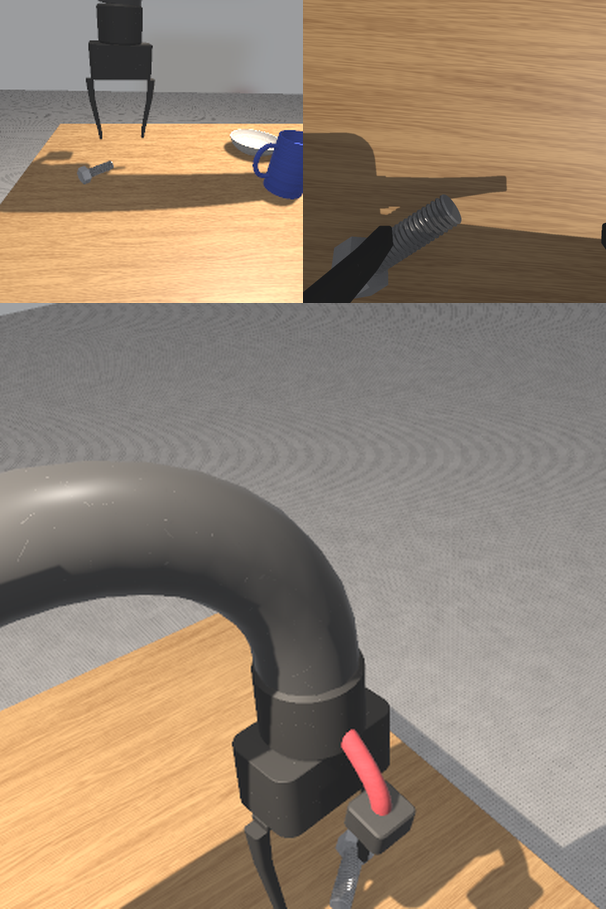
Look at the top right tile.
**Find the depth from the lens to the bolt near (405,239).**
roughly 195 mm

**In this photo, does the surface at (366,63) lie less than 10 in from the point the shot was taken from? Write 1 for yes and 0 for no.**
1

